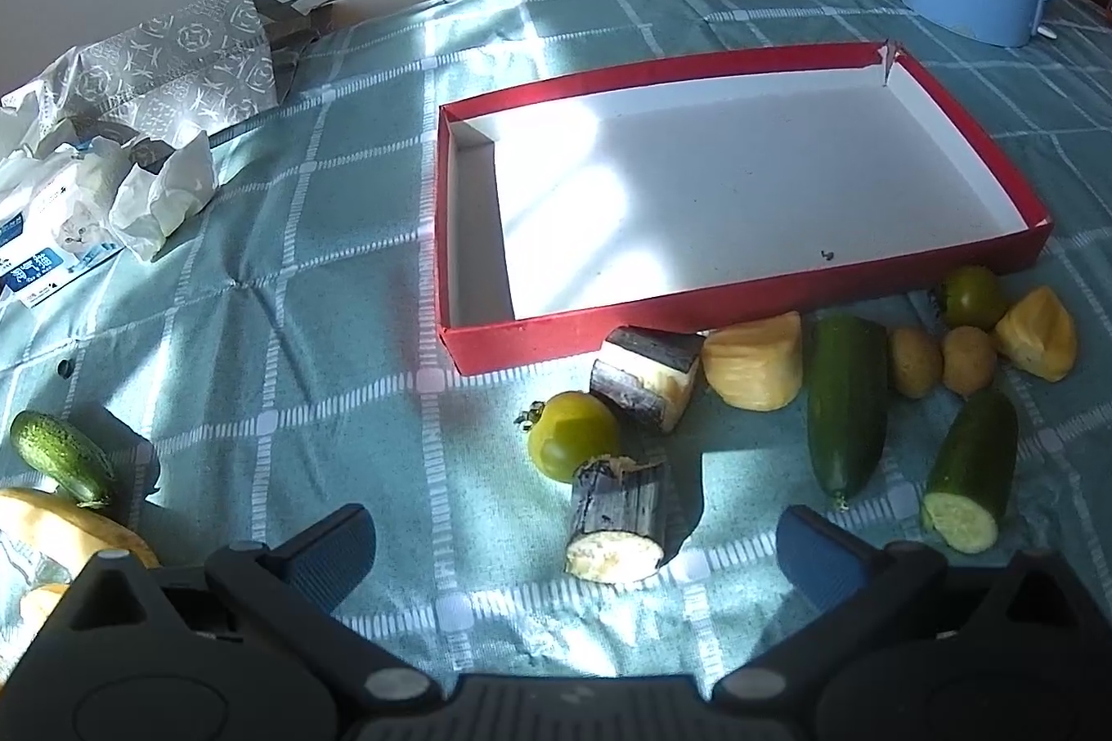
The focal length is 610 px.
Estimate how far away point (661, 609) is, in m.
0.203
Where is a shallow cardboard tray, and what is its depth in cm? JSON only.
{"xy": [758, 307], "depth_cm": 25.5}
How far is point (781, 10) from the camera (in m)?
0.457
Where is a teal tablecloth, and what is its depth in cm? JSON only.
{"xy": [335, 301], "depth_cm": 30.8}
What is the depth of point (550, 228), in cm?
31.6
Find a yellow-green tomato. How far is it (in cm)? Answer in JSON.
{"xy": [572, 436], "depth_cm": 21.9}
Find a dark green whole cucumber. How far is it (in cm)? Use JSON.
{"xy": [846, 403], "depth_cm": 21.4}
